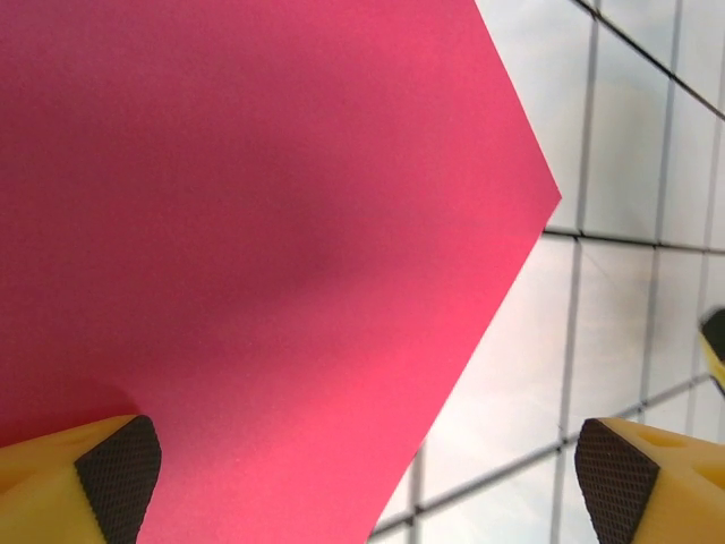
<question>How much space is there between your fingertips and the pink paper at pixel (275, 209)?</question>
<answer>5.8 centimetres</answer>
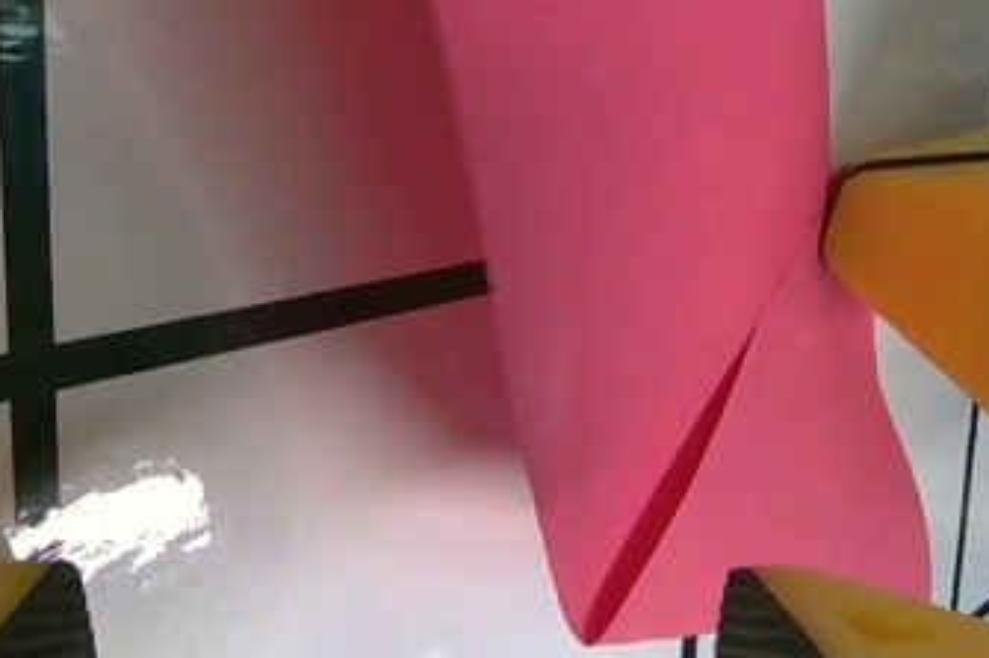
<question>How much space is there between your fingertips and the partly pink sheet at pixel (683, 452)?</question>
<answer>5.2 centimetres</answer>
